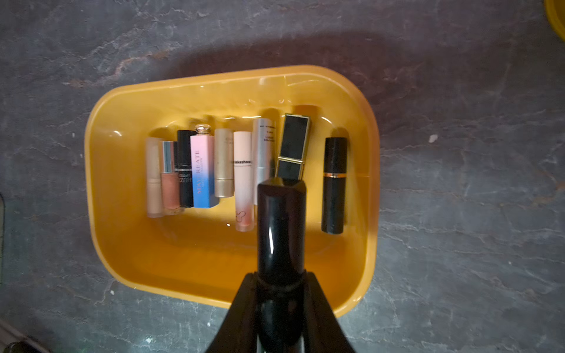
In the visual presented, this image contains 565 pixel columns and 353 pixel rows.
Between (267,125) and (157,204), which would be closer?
(267,125)

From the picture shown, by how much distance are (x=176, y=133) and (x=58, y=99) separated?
0.222 meters

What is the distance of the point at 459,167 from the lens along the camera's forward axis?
16.6cm

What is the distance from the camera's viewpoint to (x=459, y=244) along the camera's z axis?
6.70 inches

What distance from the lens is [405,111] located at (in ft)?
0.567

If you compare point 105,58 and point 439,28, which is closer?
point 439,28

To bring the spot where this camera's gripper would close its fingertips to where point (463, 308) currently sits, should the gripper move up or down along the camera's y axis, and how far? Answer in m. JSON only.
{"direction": "down", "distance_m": 0.060}

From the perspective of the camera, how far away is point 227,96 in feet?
0.547

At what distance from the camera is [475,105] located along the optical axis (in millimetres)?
160

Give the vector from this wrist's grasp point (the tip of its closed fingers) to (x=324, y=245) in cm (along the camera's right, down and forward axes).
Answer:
(4.5, 1.6, 10.0)

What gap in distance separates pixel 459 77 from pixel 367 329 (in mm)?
227

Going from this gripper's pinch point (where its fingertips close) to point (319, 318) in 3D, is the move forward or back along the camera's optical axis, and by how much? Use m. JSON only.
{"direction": "back", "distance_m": 0.028}

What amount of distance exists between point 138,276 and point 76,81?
26.2 centimetres

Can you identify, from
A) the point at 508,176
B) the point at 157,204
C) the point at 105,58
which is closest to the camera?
the point at 508,176

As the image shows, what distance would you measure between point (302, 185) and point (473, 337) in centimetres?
22.8

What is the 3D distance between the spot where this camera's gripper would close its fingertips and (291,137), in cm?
11.2

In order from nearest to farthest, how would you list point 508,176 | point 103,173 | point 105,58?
point 508,176
point 103,173
point 105,58

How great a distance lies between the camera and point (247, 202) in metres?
0.195

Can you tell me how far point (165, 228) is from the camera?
0.237 meters

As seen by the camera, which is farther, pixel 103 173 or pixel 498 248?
pixel 103 173

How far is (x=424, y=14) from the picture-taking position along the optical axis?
0.539ft

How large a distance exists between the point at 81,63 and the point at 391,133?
38.5cm

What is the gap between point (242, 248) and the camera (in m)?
0.218

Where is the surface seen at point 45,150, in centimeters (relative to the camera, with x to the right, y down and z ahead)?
(-34.4, -3.0, 29.1)

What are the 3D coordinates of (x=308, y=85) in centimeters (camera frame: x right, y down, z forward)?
(2.1, -5.8, 14.1)

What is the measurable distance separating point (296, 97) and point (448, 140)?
133 millimetres

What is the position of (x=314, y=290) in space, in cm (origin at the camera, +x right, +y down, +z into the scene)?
(1.4, 4.4, 7.9)
